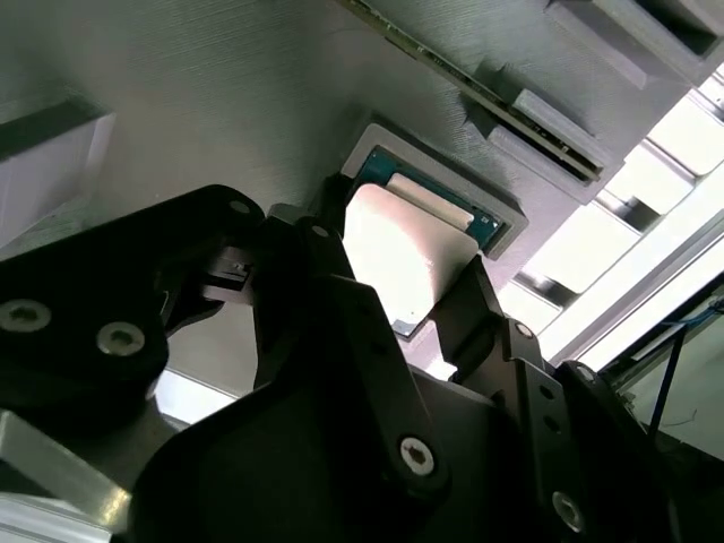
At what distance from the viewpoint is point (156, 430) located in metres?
0.063

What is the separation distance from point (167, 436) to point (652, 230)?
6.44 inches

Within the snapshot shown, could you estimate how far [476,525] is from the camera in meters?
0.064

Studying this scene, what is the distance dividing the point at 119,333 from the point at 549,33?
12.4cm

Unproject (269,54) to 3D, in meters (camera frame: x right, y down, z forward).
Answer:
(-0.026, -0.060, 0.124)

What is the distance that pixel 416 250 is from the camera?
14.1 centimetres

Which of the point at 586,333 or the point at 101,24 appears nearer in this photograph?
the point at 101,24

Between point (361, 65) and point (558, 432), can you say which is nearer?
point (558, 432)

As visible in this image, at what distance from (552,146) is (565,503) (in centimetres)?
8.0

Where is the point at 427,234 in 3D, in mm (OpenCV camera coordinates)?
(20, -11, 139)

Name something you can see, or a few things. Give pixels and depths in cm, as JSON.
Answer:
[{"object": "cpu", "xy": [396, 243], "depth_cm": 14.0}]

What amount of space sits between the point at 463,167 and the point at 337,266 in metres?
0.059

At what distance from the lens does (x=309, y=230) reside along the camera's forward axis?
113 mm

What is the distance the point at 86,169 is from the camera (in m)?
0.141

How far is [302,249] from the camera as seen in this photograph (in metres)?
0.105

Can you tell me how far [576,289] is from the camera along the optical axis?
0.170m

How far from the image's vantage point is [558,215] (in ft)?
0.480

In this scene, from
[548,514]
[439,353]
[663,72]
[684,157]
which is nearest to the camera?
[548,514]
